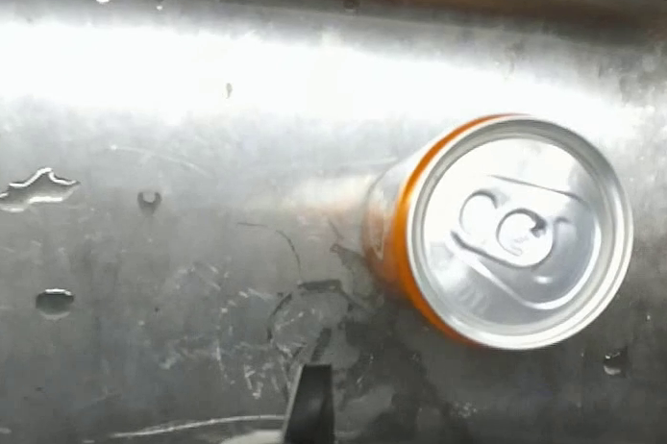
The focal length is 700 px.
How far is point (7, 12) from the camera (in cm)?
22.6
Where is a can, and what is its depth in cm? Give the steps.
Pixel: (496, 223)
Opposite edges: (442, 137), (565, 338)
Span in pixels = √((565 - 442)² + (338 - 137)²) = 236 px
Actual span ≈ 5.4 cm
Distance from the camera = focal length × actual span / span in pixels = 700 × 5.4 / 236 = 16.0 cm
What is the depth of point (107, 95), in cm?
23.4
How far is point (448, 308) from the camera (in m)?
0.16
